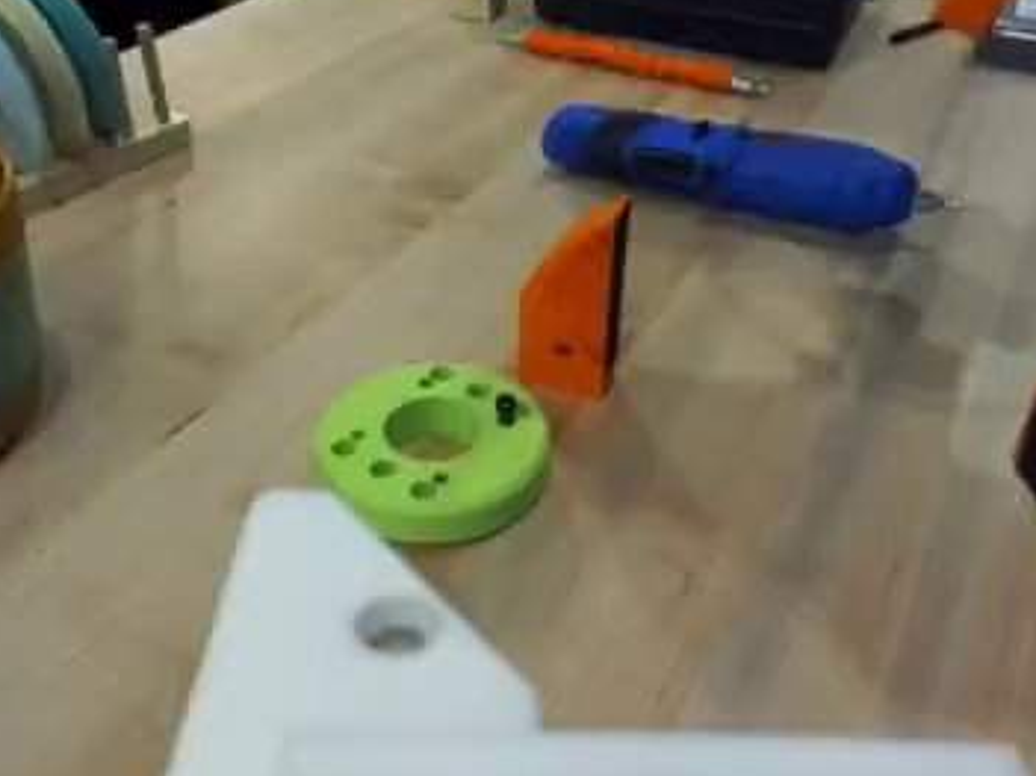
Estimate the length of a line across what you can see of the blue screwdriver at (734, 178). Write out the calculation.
Actual span ≈ 4.3 cm
Edges: (729, 207), (744, 128)
Span in pixels = √((744 - 729)² + (207 - 128)²) = 80 px
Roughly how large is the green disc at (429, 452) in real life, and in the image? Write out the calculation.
Actual span ≈ 8.6 cm
Edges: (317, 452), (547, 452)
Span in pixels = 547 - 317 = 230 px
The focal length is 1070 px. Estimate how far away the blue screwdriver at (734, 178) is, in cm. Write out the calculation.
Depth = focal length × actual span / span in pixels = 1070 × 4.3 / 80 = 57.5 cm
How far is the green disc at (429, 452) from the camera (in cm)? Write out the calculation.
Depth = focal length × actual span / span in pixels = 1070 × 8.6 / 230 = 40.0 cm
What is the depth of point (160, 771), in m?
0.315
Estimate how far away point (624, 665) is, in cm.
34.9
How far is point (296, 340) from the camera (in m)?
0.493
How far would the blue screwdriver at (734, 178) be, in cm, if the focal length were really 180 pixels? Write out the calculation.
Depth = focal length × actual span / span in pixels = 180 × 4.3 / 80 = 9.7 cm
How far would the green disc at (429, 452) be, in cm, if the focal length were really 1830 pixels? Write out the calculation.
Depth = focal length × actual span / span in pixels = 1830 × 8.6 / 230 = 68.4 cm
